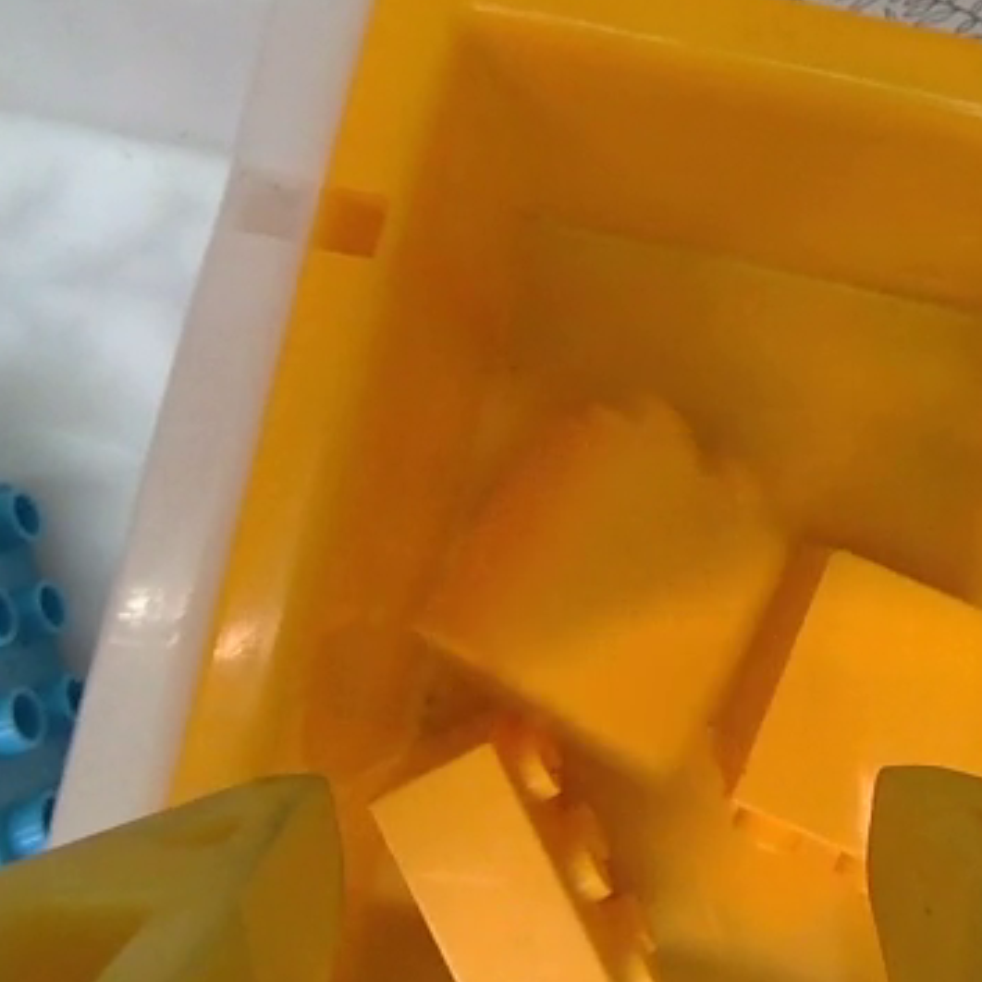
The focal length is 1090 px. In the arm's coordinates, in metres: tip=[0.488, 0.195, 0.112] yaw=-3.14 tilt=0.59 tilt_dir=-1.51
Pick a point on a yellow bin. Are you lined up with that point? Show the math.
Yellow bin: at (891, 104)
Where the gripper would land: (617, 727)
Offset right in the image ≈ 0.031 m
Offset up in the image ≈ 0.070 m
Image right, in the arm's axes = (cos(yaw), sin(yaw)) = (cos(-3.14), sin(-3.14)) = (-1.000, -0.002)
Image up, in the arm's axes = (-sin(yaw), cos(yaw)) = (0.002, -1.000)
Move = offset right × image right + offset up × image up = 0.031 × (-1.000, -0.002) + 0.070 × (0.002, -1.000) = (-0.031, -0.070) m
Target = tip + move = (0.488, 0.195) + (-0.031, -0.070) = (0.457, 0.125) m
Distance to move = √((-0.031)² + (-0.070)²) = 0.077 m
Lined up (within 0.02 m)? 0.077 ≥ 0.02, so no
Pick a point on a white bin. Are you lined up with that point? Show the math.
White bin: at (31, 104)
Where the gripper would land: (617, 727)
Offset right in the image ≈ -0.102 m
Offset up in the image ≈ 0.104 m
Image right, in the arm's axes = (cos(yaw), sin(yaw)) = (cos(-3.14), sin(-3.14)) = (-1.000, -0.002)
Image up, in the arm's axes = (-sin(yaw), cos(yaw)) = (0.002, -1.000)
Move = offset right × image right + offset up × image up = -0.102 × (-1.000, -0.002) + 0.104 × (0.002, -1.000) = (0.102, -0.104) m
Target = tip + move = (0.488, 0.195) + (0.102, -0.104) = (0.590, 0.091) m
Distance to move = √(0.102² + (-0.104)²) = 0.146 m
Lined up (within 0.02 m)? 0.146 ≥ 0.02, so no
